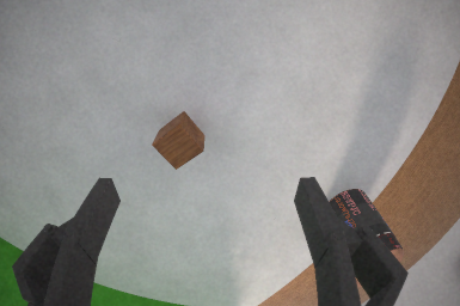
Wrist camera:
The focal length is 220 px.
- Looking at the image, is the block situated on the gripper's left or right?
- left
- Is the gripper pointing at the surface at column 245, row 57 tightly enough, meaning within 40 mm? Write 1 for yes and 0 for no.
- 0
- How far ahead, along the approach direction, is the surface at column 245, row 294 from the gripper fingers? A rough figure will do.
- around 80 mm
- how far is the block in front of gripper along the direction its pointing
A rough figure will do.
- around 66 mm
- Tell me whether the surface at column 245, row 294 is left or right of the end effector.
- right
